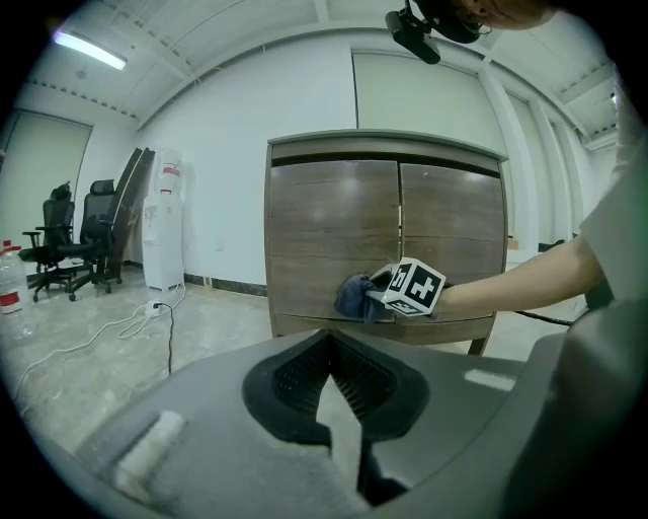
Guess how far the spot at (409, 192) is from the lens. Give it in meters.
0.35 meters
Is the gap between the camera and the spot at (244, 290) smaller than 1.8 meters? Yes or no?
yes
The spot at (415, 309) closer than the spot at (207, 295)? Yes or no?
yes
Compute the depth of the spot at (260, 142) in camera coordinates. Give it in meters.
0.93 meters
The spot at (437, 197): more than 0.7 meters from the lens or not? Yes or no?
no
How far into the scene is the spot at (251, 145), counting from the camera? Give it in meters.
0.94 meters
